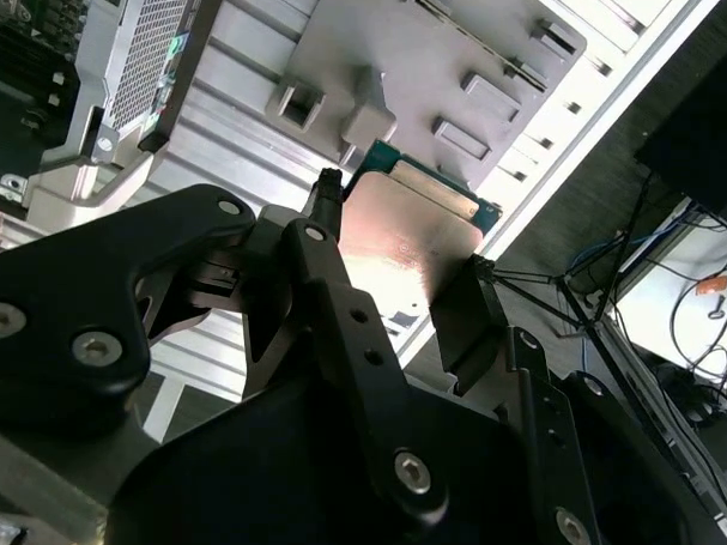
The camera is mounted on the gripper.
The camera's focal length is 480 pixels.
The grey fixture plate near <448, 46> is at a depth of 410 mm.
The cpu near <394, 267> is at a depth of 147 mm.
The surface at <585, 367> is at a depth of 1789 mm.
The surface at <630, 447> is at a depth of 98 mm.
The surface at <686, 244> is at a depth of 1356 mm.
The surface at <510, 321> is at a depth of 1704 mm.
